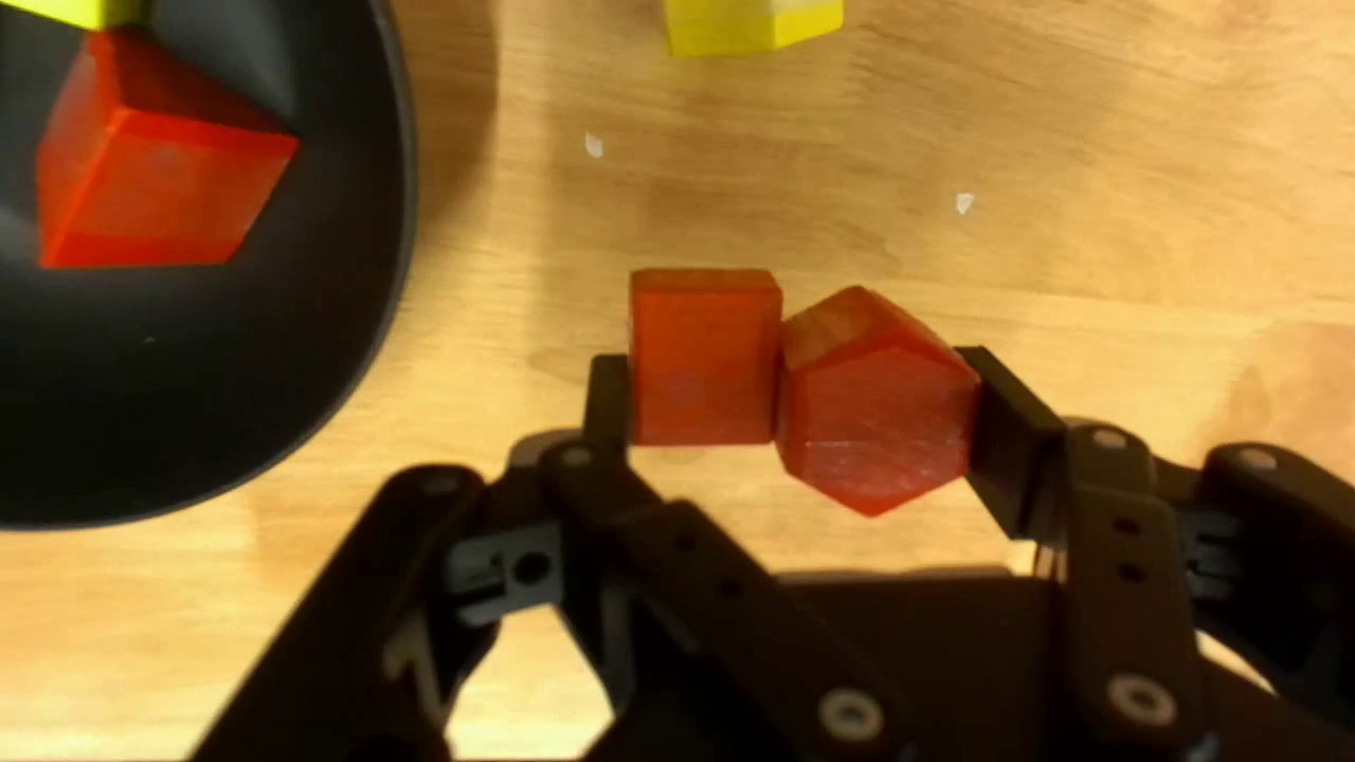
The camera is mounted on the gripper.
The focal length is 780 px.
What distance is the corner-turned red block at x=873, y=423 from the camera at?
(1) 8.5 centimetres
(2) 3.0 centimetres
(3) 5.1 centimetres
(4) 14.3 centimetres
(4)

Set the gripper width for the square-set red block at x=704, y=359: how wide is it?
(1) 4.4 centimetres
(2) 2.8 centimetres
(2)

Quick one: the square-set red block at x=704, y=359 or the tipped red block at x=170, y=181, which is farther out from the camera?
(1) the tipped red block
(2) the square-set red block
(1)

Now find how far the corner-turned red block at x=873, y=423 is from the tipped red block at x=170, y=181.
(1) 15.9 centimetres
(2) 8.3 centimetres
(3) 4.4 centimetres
(1)

